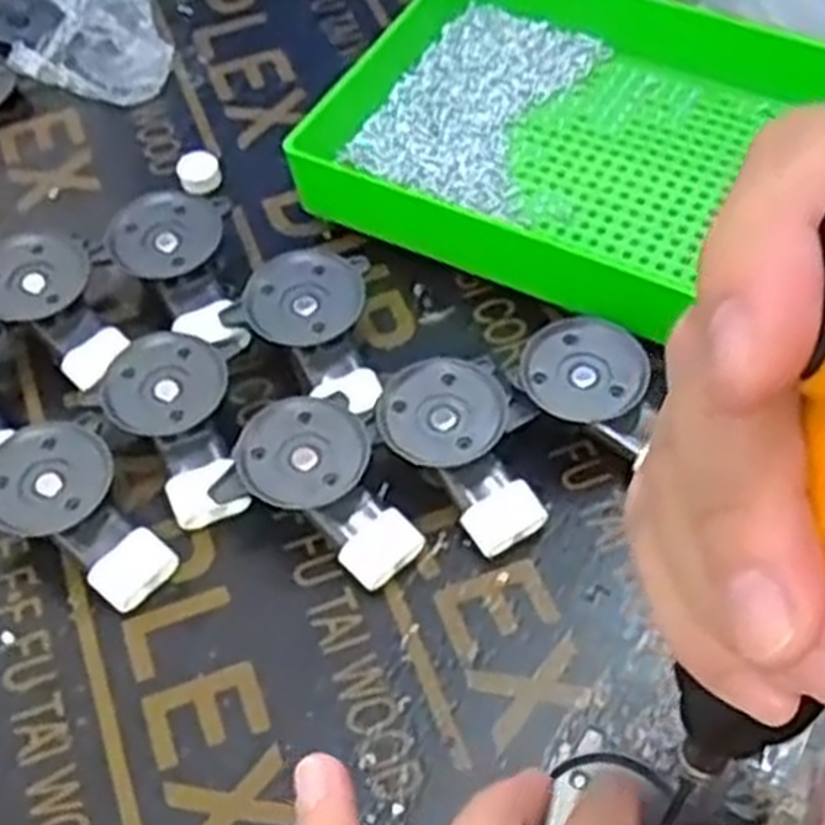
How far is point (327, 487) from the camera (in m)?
0.35
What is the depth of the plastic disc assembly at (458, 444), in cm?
37.4
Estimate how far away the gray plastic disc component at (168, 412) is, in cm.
38.6
